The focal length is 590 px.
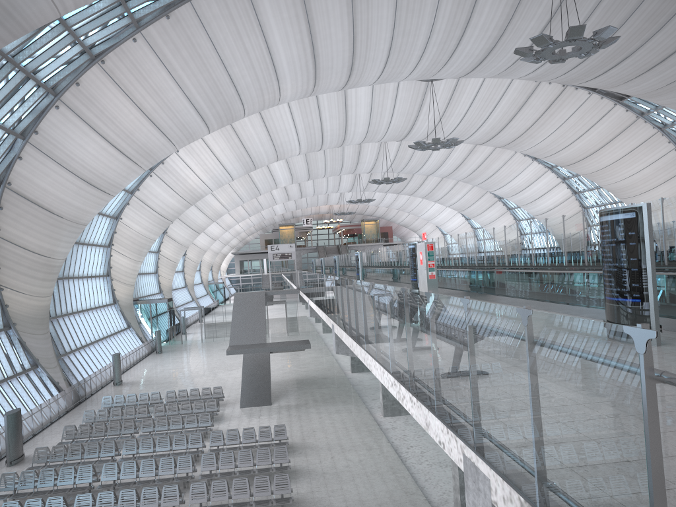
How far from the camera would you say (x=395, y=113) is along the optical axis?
46223mm

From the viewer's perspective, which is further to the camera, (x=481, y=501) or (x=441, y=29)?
(x=441, y=29)

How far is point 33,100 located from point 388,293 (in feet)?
70.7

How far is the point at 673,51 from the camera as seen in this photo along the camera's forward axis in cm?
3085

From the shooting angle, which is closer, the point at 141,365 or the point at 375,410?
the point at 375,410

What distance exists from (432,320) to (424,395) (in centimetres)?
84

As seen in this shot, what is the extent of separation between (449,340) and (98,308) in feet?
137

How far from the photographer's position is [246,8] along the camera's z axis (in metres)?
24.6

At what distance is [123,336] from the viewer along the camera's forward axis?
44.8 m

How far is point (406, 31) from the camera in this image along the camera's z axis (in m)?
28.3

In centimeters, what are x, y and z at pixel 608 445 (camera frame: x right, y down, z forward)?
(109, 77, 236)

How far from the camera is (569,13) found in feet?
93.3

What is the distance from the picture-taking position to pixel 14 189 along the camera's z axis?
25.8 metres

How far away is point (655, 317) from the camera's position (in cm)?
765

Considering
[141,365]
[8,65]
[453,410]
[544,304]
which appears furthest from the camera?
[141,365]

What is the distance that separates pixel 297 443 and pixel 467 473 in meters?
17.5

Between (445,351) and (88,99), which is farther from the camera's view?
(88,99)

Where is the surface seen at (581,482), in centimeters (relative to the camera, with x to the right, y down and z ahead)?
(108, 101, 259)

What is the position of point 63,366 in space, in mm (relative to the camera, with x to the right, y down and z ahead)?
(-14957, 6159, 31847)

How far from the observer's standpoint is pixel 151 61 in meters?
24.9

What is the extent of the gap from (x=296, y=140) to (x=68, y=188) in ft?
73.3

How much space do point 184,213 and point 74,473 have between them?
47125 mm

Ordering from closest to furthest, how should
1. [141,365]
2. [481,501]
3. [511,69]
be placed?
[481,501], [511,69], [141,365]
